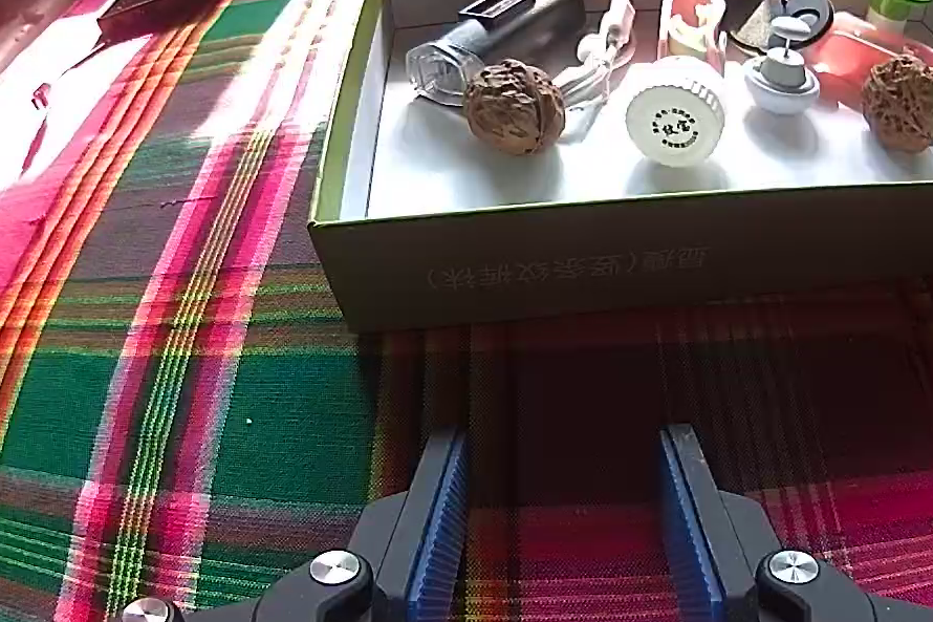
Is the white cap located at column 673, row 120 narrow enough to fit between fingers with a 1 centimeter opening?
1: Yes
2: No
2: No
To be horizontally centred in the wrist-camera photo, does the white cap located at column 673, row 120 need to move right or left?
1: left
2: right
1: left
